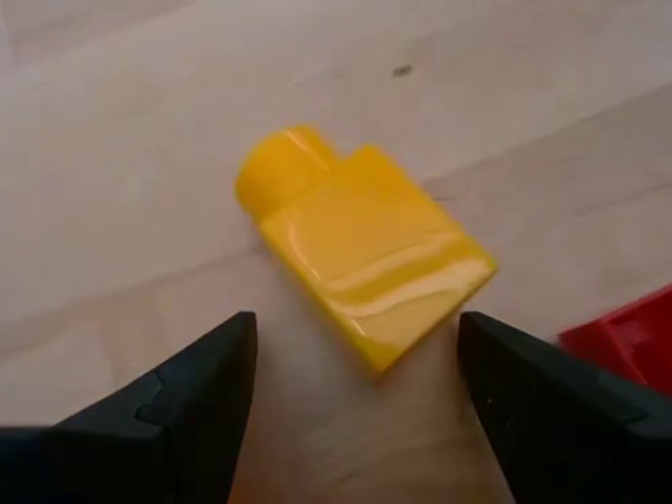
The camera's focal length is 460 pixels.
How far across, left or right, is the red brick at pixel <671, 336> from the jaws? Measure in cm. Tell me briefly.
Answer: Close to 6.5 cm to the right.
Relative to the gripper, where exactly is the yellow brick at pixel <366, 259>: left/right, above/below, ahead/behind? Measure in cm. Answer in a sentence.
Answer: Move 0.0 cm to the right, 2.5 cm up and 1.6 cm back.
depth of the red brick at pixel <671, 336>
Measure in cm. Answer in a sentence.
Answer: It's roughly 9.3 cm from the lens.
